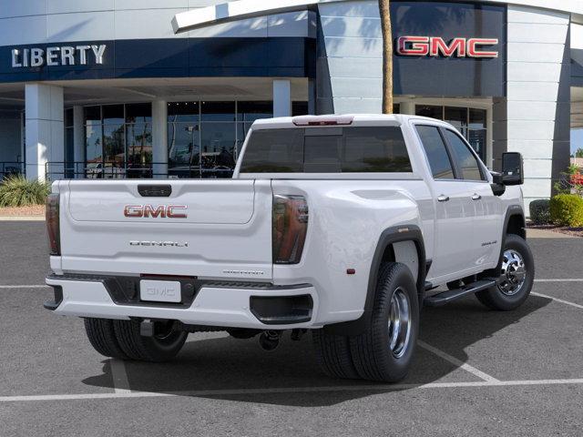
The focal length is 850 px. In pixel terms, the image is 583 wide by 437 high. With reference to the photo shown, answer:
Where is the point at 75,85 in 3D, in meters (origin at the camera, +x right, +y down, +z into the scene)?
(-7.55, -4.65, 29.73)

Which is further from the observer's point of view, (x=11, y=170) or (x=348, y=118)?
(x=11, y=170)

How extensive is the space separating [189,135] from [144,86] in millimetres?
4511

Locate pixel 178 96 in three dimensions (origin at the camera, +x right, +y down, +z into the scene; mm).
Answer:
(-4442, -4837, 33656)

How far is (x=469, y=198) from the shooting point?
779 cm

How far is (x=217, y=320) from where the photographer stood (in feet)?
17.6

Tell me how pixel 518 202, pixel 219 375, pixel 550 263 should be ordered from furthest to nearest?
pixel 550 263 → pixel 518 202 → pixel 219 375

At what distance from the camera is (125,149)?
3619 centimetres

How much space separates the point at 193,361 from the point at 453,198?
2.61 m

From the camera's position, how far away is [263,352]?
732 centimetres

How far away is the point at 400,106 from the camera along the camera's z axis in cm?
3372

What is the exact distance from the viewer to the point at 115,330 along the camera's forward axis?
261 inches

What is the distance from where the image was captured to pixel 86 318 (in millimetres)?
6449

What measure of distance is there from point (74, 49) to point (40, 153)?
13.0 feet

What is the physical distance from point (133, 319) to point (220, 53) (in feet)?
72.8

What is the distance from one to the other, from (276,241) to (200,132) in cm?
2979

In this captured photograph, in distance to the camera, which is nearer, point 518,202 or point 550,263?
point 518,202

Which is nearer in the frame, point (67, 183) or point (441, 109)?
point (67, 183)

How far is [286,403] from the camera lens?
18.6 ft

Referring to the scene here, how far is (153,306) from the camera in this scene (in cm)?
561

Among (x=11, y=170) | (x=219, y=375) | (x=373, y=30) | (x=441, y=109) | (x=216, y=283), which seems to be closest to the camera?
(x=216, y=283)

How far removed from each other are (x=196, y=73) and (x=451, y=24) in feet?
26.6

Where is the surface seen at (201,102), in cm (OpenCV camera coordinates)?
(-366, -473, 3475)
